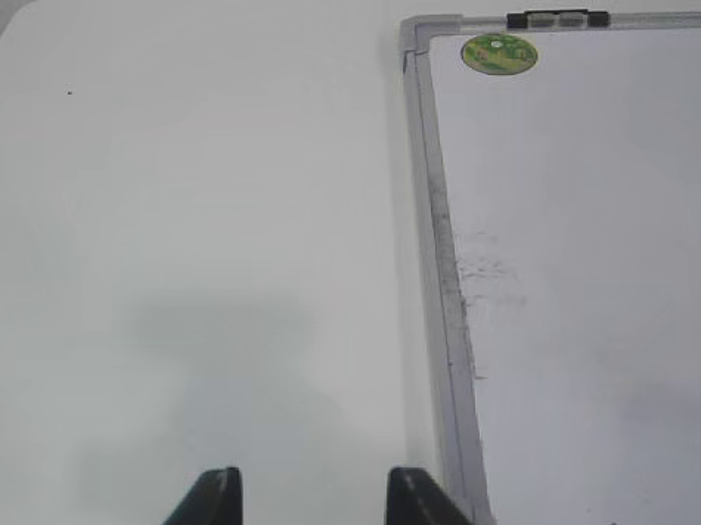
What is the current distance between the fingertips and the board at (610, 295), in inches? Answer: 12.7
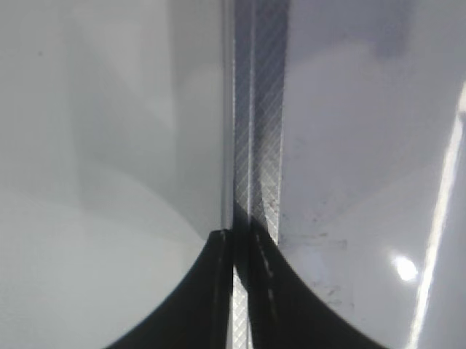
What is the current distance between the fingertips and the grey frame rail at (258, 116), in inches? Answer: 1.9
